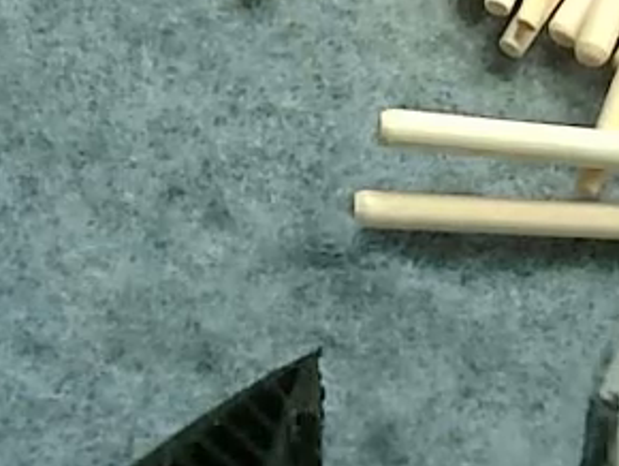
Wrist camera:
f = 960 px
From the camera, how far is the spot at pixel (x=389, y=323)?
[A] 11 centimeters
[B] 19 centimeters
B
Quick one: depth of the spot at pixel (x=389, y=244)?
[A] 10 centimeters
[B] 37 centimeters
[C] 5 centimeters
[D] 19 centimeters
D
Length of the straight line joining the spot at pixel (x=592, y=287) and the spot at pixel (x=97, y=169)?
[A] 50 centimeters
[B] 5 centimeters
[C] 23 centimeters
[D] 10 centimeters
D
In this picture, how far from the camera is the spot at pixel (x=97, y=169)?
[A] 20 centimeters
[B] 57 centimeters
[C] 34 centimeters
A
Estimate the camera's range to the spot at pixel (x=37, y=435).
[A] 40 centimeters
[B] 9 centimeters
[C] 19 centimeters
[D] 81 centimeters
C
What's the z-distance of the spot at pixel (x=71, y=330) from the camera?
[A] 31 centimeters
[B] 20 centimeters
B
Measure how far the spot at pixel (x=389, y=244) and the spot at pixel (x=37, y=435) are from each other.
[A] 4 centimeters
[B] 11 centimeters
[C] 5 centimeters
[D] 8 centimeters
D
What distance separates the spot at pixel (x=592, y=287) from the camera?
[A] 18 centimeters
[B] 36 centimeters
A
